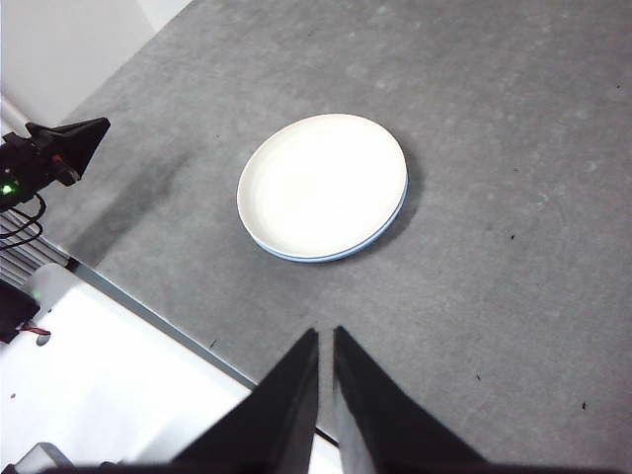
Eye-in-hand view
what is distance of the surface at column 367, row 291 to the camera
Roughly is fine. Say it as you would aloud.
Eighteen inches
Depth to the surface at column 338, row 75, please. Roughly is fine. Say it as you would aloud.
Twenty-six inches
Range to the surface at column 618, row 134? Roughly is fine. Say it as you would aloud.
Nineteen inches
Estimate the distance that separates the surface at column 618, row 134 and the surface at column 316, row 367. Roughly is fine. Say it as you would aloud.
Twenty inches
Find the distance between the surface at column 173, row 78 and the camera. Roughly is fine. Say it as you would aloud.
Thirty inches
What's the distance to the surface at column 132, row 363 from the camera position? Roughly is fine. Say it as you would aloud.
Nineteen inches
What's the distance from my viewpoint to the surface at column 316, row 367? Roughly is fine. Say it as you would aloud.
Four inches
